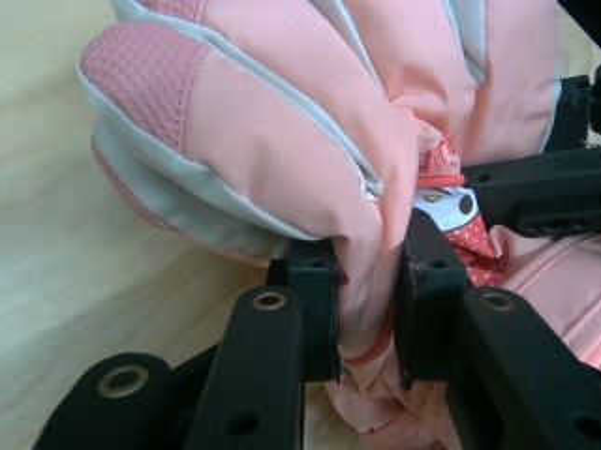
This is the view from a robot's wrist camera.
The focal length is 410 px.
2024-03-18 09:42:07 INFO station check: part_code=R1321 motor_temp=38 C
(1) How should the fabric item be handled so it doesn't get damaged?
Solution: Grip it gently, without tearing it.
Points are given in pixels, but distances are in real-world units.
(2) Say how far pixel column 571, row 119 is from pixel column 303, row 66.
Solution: Just about 0.084 meters.
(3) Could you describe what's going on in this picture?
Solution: A black gripper is pinching a padded pink glove with pale trim and textured fingertips. A cartoon face and some red fabric with white dots show near the jaws. Everything sits over a pale wood-grain surface.
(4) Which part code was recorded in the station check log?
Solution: The recorded part code was R1321.
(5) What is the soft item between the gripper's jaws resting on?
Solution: A light wooden surface.
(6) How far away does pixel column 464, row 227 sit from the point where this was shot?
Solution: Approximately 0.090 meters.
